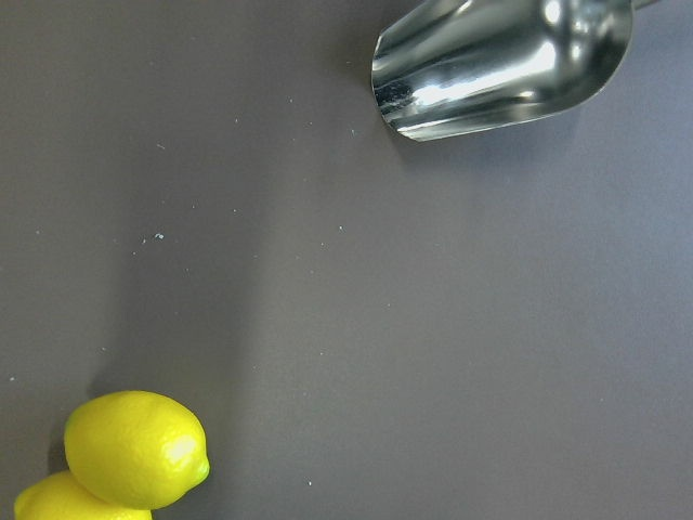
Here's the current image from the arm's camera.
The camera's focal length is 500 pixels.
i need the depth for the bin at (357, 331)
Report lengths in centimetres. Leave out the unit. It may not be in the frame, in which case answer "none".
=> none
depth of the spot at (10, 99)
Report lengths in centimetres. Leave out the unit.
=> 31.8
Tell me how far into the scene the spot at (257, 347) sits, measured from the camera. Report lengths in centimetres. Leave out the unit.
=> 34.0
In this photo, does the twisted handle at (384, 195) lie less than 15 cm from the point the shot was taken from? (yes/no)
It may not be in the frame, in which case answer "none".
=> none
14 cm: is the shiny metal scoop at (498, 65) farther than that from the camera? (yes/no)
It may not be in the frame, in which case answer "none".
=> yes
